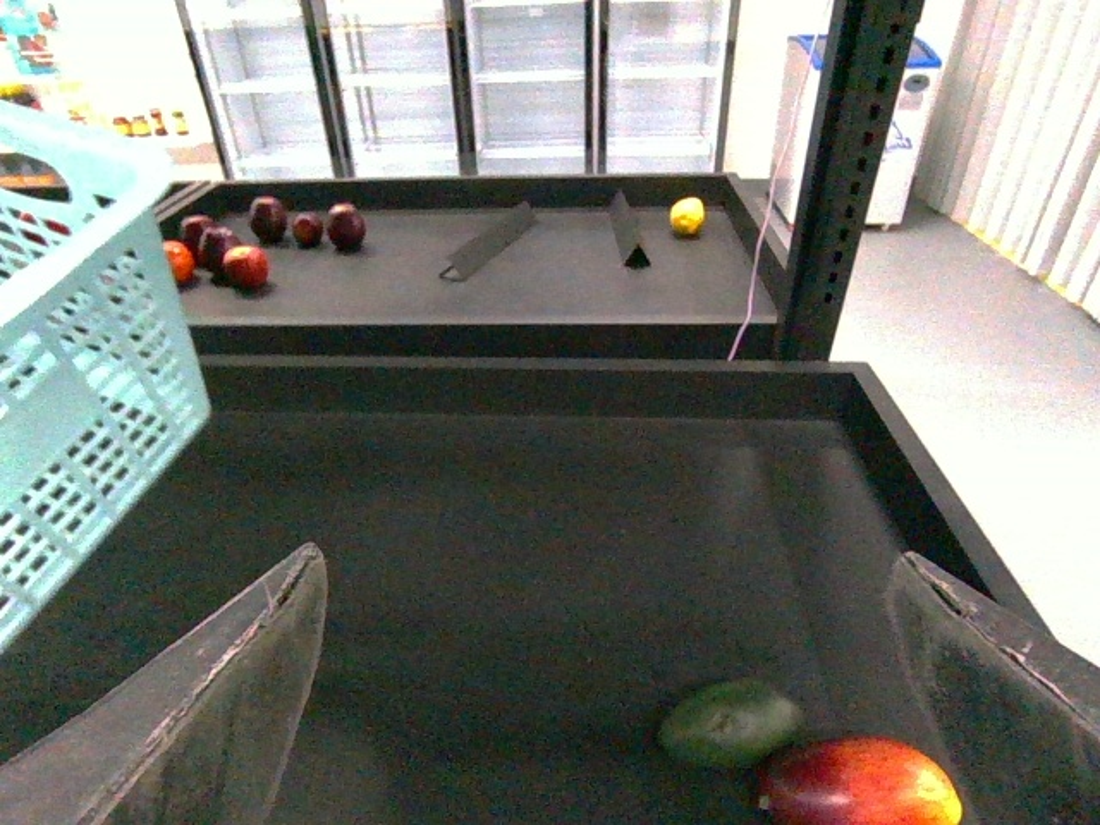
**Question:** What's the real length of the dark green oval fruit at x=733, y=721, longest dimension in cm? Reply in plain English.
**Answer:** The estimated length of the dark green oval fruit at x=733, y=721 is 8.6 centimetres.

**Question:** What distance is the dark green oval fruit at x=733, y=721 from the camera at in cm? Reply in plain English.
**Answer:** The distance between the lens and the dark green oval fruit at x=733, y=721 is 46.7 centimetres.

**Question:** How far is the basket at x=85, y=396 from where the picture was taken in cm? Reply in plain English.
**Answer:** Seen from the camera, the basket at x=85, y=396 lies at a depth of 34.1 centimetres.

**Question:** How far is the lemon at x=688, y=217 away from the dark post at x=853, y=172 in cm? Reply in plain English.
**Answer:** The distance separating the lemon at x=688, y=217 and the dark post at x=853, y=172 is roughly 68.3 centimetres.

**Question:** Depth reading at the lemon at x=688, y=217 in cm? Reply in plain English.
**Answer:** Along the camera's viewing axis, the lemon at x=688, y=217 is 138.0 centimetres out.

